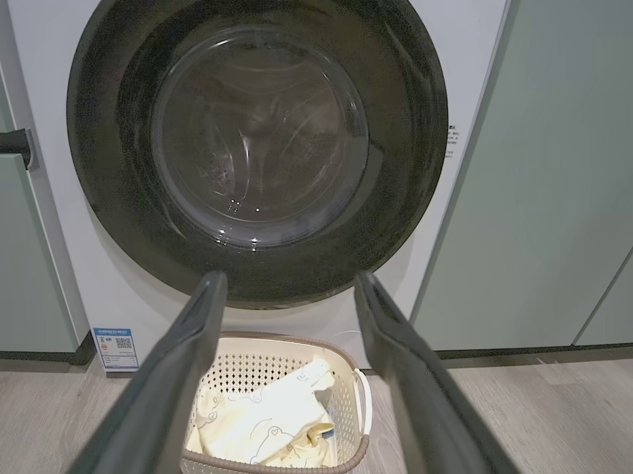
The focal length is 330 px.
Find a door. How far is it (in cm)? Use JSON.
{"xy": [259, 144], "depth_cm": 47.2}
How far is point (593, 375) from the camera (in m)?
0.762
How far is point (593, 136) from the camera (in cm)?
47.8
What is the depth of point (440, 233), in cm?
54.1
